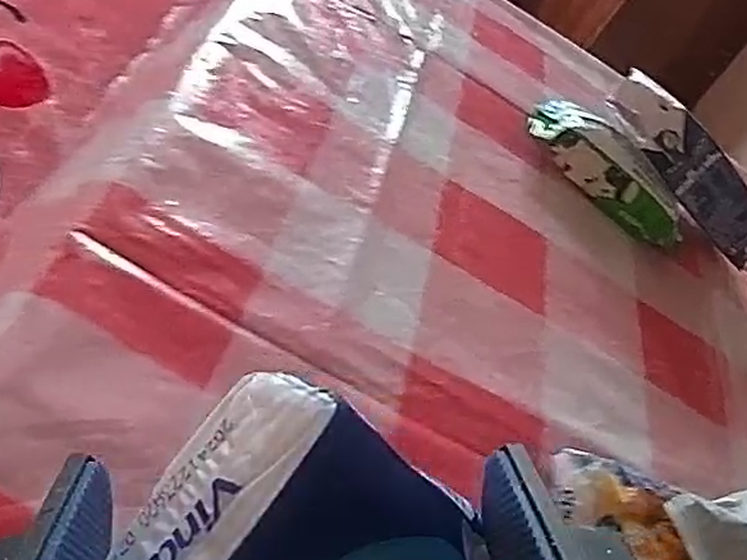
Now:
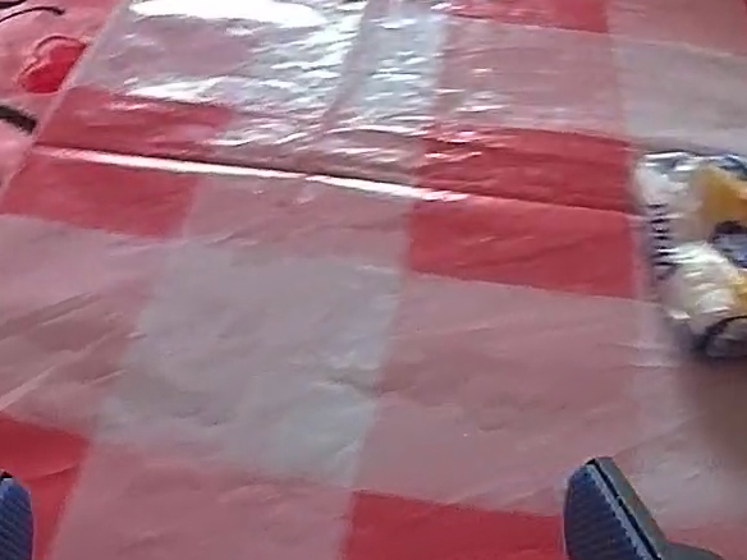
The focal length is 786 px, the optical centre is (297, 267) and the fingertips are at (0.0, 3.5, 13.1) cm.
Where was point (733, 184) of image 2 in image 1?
[617, 488]
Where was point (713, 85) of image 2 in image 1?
[605, 389]
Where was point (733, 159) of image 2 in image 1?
[618, 465]
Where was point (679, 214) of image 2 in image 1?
[580, 502]
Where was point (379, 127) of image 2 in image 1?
[374, 344]
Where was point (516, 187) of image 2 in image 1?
[465, 436]
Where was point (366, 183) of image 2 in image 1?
[361, 394]
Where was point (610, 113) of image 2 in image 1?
[534, 391]
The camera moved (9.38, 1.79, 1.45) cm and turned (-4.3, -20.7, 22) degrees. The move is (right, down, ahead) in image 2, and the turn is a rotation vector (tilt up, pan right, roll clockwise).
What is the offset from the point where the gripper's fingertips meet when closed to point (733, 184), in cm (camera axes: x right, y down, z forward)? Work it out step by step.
Match in image 1: (617, 488)
Lens distortion: significant, but it mostly cancels in the depth
Corrected for the turn = (617, 488) rotated by (4.3, 20.7, -22) degrees = (1083, 244)
Disparity in x = 1083 - 733 = 350 px
Pixels from centre = 1083 - 297 = 786 px
Depth = (focal length * move right - pixels from centre * move ahead) / disparity = (786 * 9.38 - 786 * 1.45) / 350 = (7372.68 - 1139.7) / 350 = 6232.98 / 350 = 17.8 cm
Right of the camera ≈ 11.2 cm
Down from the camera ≈ -2.1 cm
From the fingertips = (right, down, depth) - fingertips = (11.2, -2.1, 17.8) - (0.0, 3.5, 13.1) = (11.2, -5.6, 4.7) cm
Between the fingers? no
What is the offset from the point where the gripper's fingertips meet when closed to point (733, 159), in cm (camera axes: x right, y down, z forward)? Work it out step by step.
Match in image 1: (618, 465)
Lens distortion: significant, but it mostly cancels in the depth
Corrected for the turn = (618, 465) rotated by (4.3, 20.7, -22) degrees = (1074, 217)
Disparity in x = 1074 - 733 = 341 px
Pixels from centre = 1074 - 297 = 777 px
Depth = (focal length * move right - pixels from centre * move ahead) / disparity = (786 * 9.38 - 777 * 1.45) / 341 = (7372.68 - 1126.65) / 341 = 6246.03 / 341 = 18.3 cm
Right of the camera ≈ 11.5 cm
Down from the camera ≈ -2.9 cm
From the fingertips = (right, down, depth) - fingertips = (11.5, -2.9, 18.3) - (0.0, 3.5, 13.1) = (11.5, -6.4, 5.2) cm
Between the fingers? no
